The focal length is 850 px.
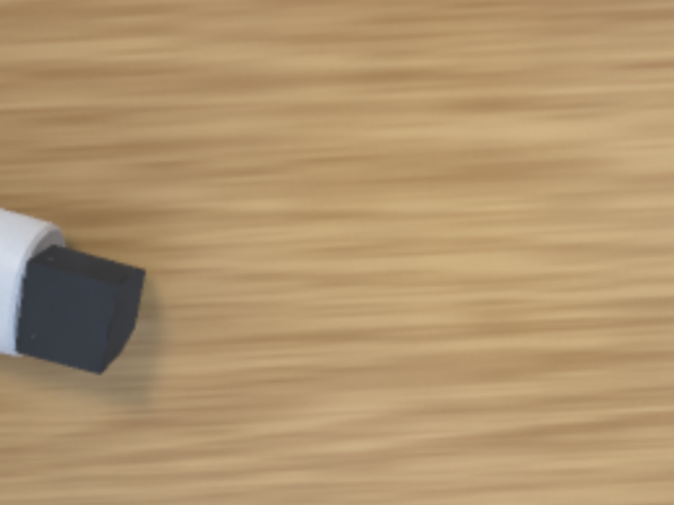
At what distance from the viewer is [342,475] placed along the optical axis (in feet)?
0.51

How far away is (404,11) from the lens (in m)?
0.13

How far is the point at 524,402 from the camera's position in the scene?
0.15 metres

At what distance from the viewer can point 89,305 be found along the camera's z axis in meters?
0.13

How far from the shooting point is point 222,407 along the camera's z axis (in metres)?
0.15

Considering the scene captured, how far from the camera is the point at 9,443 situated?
16.2 cm

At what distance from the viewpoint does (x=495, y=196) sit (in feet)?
0.45

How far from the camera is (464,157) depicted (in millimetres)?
134
